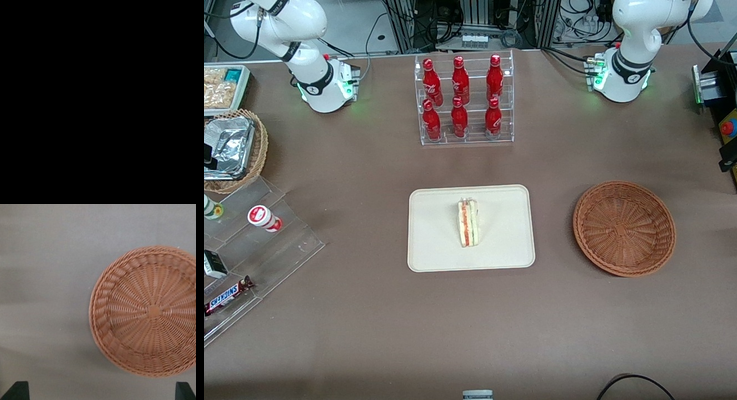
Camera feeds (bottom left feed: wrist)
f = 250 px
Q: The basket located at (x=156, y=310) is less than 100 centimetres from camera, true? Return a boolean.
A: True
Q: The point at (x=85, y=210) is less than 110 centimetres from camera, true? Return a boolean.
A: True
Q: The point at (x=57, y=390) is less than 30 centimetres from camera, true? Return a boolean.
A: False
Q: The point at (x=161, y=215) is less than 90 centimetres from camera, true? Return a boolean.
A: True
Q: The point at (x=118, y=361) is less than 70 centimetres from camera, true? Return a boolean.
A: True
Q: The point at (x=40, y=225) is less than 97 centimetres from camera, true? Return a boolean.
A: True
